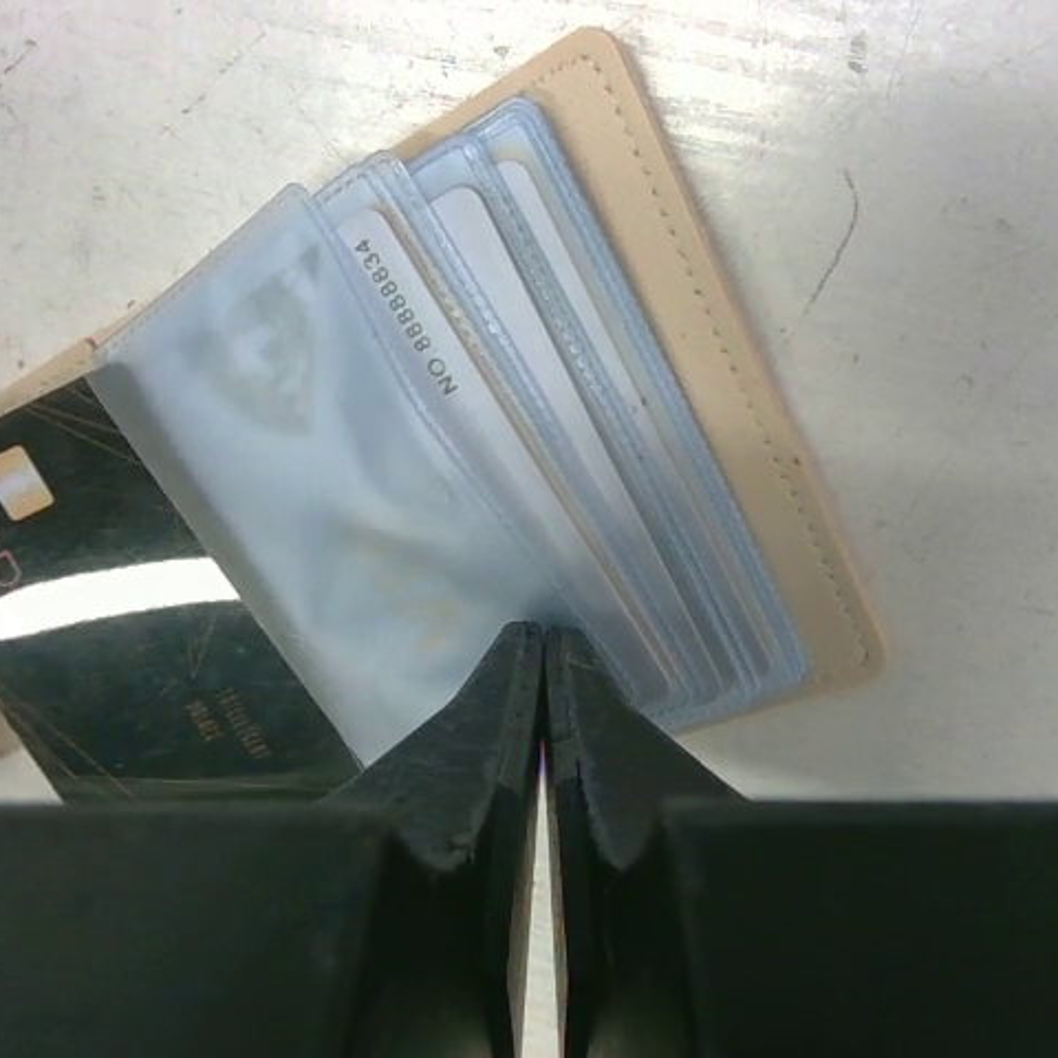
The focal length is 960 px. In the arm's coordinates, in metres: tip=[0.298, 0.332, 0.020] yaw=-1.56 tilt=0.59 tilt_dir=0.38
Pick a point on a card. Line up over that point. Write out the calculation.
Card: pixel (76, 662)
Going straight down, the gripper lands at: (563, 608)
Error right in the picture ≈ -0.084 m
Error up in the picture ≈ -0.011 m
Picture right, in the arm's axes = (cos(yaw), sin(yaw)) = (cos(-1.56), sin(-1.56)) = (0.011, -1.000)
Picture up, in the arm's axes = (-sin(yaw), cos(yaw)) = (1.000, 0.011)
Move = error right × picture right + error up × picture up = -0.084 × (0.011, -1.000) + (-0.011) × (1.000, 0.011) = (-0.012, 0.084) m
Goal = tip + move = (0.298, 0.332) + (-0.012, 0.084) = (0.286, 0.416) m
Distance to move = √((-0.012)² + 0.084²) = 0.085 m
Already lined up (within 0.02 m)? 0.085 ≥ 0.02, so no
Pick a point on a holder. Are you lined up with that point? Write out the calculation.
Holder: pixel (737, 419)
Going straight down, the gripper lands at: (563, 608)
Error right in the picture ≈ 0.027 m
Error up in the picture ≈ 0.036 m
Picture right, in the arm's axes = (cos(yaw), sin(yaw)) = (cos(-1.56), sin(-1.56)) = (0.011, -1.000)
Picture up, in the arm's axes = (-sin(yaw), cos(yaw)) = (1.000, 0.011)
Move = error right × picture right + error up × picture up = 0.027 × (0.011, -1.000) + 0.036 × (1.000, 0.011) = (0.036, -0.027) m
Goal = tip + move = (0.298, 0.332) + (0.036, -0.027) = (0.334, 0.305) m
Distance to move = √(0.036² + (-0.027)²) = 0.045 m
Lined up (within 0.02 m)? 0.045 ≥ 0.02, so no
